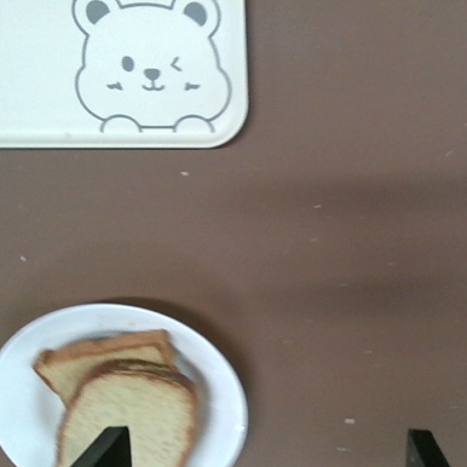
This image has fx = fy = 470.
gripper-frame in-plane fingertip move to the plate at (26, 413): 24cm left, 10cm down
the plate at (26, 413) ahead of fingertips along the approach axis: 25cm
